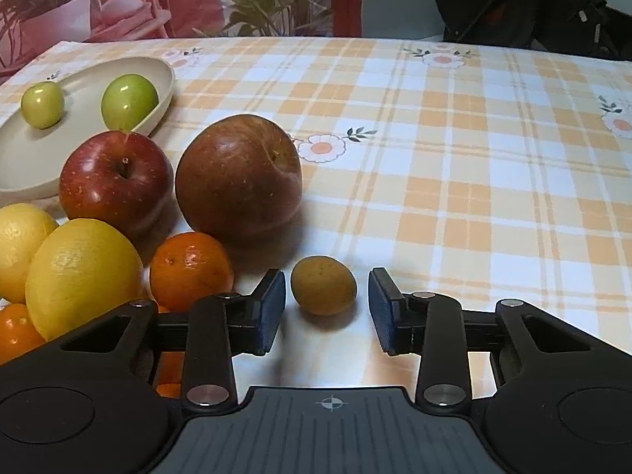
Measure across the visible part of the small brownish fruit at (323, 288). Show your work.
Physical size ≈ 2.6 cm
Opposite edges: (322, 255), (325, 317)
Apparent size = √((325 - 322)² + (317 - 255)²) = 62 px
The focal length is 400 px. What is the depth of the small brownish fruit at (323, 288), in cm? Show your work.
Distance from the camera = focal length · physical size / apparent size = 400 · 2.6 / 62 = 16.8 cm
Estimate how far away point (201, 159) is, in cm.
18.1
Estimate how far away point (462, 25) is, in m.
1.263
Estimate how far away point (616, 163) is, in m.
0.225
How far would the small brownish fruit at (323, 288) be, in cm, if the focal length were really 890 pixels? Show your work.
Distance from the camera = focal length · physical size / apparent size = 890 · 2.6 / 62 = 37.3 cm
